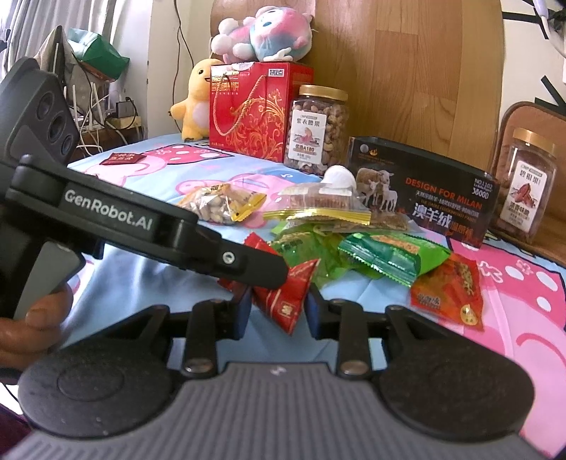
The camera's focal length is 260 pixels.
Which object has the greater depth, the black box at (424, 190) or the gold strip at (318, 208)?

black box

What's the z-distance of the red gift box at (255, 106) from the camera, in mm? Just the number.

466

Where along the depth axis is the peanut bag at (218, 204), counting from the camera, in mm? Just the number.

250

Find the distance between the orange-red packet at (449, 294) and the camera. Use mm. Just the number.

164

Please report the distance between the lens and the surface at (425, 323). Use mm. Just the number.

72

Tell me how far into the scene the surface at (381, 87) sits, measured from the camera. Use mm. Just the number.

436

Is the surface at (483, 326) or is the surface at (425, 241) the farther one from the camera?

surface at (425, 241)

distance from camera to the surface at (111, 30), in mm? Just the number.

691

